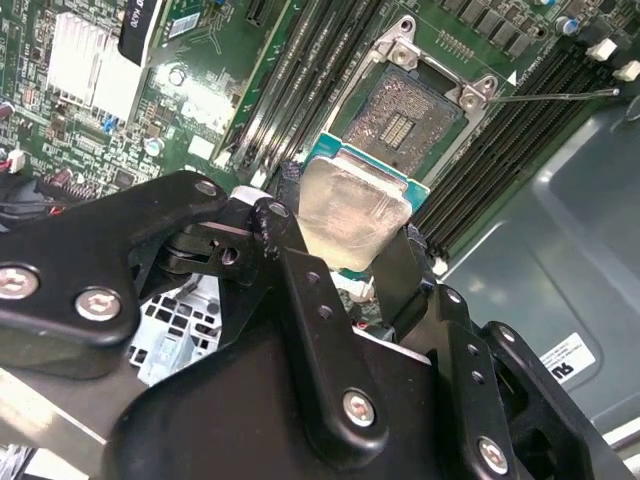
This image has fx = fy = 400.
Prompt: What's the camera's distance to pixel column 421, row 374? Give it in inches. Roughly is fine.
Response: The estimated depth of pixel column 421, row 374 from the camera is 3in.

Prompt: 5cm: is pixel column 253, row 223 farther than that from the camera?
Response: yep

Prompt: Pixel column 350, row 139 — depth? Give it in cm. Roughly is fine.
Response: Pixel column 350, row 139 appears at a camera distance of 23cm.

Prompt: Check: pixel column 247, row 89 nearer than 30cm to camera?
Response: yep

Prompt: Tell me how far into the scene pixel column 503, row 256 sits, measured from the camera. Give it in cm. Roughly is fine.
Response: Measured from the camera, pixel column 503, row 256 is 24cm away.

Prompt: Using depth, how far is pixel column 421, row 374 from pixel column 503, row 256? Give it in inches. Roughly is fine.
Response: The vector from pixel column 421, row 374 to pixel column 503, row 256 has a length of 7in.

